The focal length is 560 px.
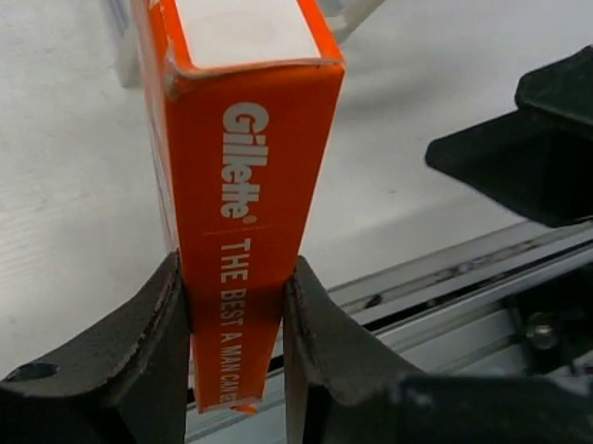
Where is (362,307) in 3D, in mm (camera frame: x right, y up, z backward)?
(48, -63, -424)

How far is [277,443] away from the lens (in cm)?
37.6

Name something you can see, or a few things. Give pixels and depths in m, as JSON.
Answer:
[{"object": "orange box", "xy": [237, 66], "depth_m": 0.070}]

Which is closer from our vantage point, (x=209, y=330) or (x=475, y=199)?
(x=209, y=330)

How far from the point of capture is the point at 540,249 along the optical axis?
51.2cm

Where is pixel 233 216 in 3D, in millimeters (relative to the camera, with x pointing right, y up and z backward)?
(-11, 1, -99)

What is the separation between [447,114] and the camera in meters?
0.494

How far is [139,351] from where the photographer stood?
8.3 cm

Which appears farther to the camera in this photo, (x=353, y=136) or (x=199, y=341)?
(x=353, y=136)

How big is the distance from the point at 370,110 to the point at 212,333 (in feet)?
1.148

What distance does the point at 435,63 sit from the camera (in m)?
0.500

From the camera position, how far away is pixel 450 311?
0.454m

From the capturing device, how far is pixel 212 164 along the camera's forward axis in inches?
3.37

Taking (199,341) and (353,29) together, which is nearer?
(199,341)

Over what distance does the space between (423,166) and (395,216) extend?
0.180ft

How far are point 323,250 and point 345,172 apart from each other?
2.58 inches

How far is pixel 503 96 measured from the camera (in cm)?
52.7

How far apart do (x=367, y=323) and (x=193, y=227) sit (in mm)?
340
